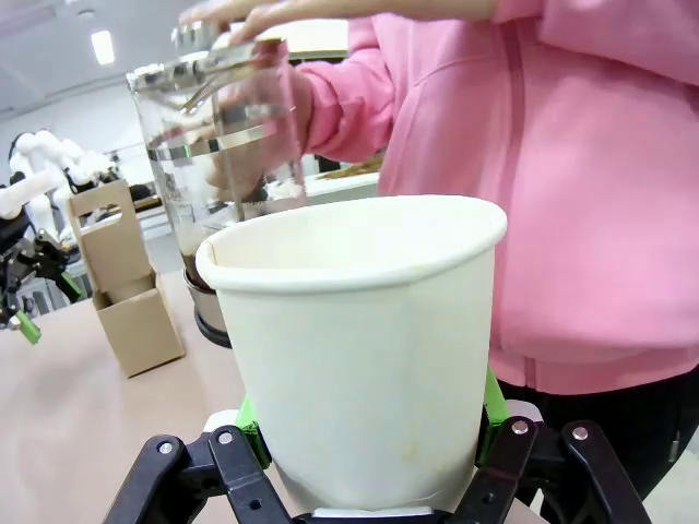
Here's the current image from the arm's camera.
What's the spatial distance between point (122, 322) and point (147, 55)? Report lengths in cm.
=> 534.0 centimeters
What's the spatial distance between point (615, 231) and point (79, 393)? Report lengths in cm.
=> 55.9 centimeters
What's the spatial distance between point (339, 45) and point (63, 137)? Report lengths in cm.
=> 469.7 centimeters
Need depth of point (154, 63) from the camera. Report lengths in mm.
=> 4708 millimeters
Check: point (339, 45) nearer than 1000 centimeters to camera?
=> yes
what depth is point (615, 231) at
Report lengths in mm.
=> 202 millimeters
